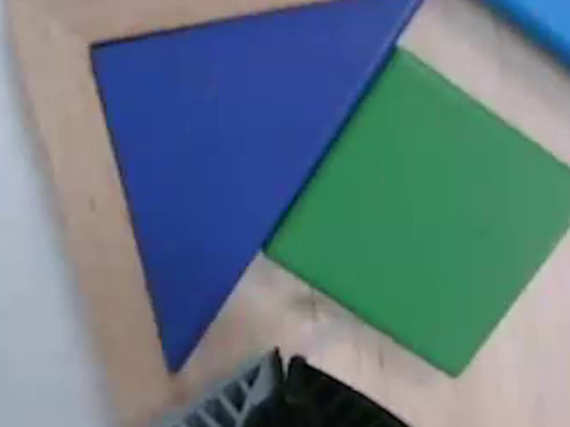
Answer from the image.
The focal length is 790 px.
Estimate how far from the lens the spot at (x=248, y=142) is.
(A) 11.3 cm
(B) 5.0 cm
(C) 7.5 cm
(D) 3.3 cm
A
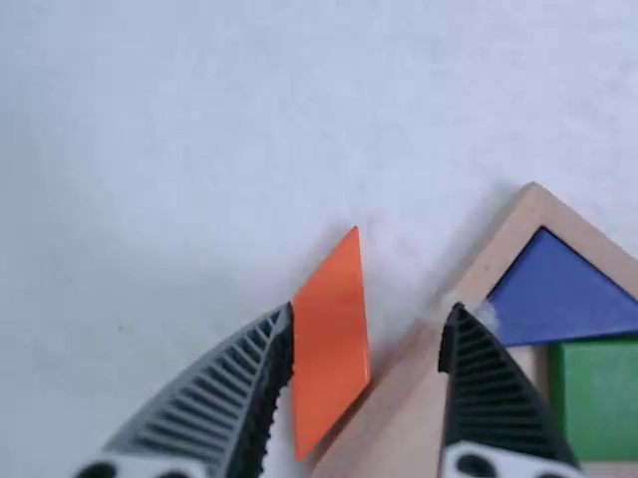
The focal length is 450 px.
Estimate how far from the lens the orange parallelogram @ (x=331, y=339) is.
(A) 8.5 cm
(B) 14.2 cm
B
